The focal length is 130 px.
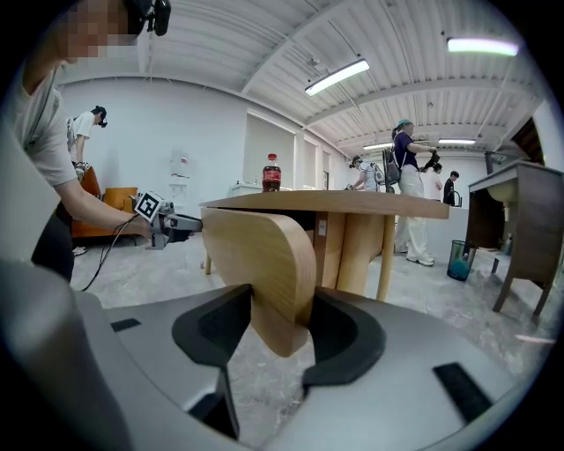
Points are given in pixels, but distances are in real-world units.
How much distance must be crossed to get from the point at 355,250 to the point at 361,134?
5.19m

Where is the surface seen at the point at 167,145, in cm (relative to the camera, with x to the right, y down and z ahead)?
(-176.8, -120.6, 153.8)

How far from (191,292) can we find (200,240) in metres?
1.20

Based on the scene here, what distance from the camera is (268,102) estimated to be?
7.981ft

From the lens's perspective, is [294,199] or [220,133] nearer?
[294,199]

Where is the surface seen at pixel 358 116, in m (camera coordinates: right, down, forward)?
(2.080, -2.852, 2.716)

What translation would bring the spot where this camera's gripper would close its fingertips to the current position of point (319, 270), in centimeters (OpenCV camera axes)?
(4.7, -0.2, 2.6)

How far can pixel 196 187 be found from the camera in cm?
196.1

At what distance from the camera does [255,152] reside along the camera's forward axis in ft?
9.00

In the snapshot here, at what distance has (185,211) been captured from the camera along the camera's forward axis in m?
1.65

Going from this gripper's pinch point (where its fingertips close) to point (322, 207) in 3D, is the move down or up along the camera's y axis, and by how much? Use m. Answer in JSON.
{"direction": "up", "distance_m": 0.063}

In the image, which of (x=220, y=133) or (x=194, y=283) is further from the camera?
(x=220, y=133)

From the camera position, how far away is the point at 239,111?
86.73 inches

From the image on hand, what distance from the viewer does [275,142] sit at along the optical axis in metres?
3.05

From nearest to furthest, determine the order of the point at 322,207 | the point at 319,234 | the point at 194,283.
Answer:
1. the point at 322,207
2. the point at 319,234
3. the point at 194,283

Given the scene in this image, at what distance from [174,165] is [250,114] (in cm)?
209.3

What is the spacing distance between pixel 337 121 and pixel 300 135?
1166mm

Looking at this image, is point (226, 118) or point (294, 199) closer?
point (294, 199)

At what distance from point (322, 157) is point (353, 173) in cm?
194.7

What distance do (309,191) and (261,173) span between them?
3.07m

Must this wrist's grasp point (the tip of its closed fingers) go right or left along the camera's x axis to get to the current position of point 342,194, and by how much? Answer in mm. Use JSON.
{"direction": "right", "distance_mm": 48}

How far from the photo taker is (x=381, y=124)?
2.77 metres

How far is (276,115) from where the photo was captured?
2837mm

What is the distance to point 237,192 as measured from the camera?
82.22 inches

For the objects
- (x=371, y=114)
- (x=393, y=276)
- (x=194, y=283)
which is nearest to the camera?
(x=194, y=283)

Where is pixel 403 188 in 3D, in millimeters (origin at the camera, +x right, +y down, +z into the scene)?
(1298, -367, 1095)

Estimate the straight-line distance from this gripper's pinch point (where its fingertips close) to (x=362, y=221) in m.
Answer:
0.11
